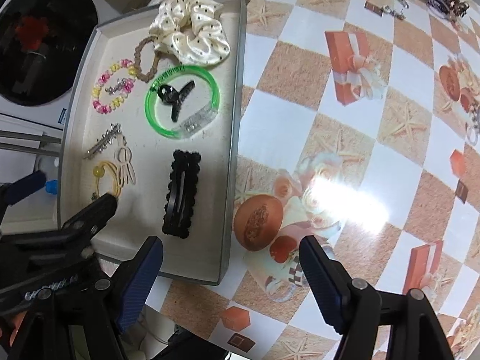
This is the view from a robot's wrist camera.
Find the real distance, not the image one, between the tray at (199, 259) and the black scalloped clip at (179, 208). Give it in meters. 0.053 m
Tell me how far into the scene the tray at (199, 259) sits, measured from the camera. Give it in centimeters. 20.4 cm
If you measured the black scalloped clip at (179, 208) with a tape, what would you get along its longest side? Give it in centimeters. 8.2 cm
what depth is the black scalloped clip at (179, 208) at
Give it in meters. 0.206 m
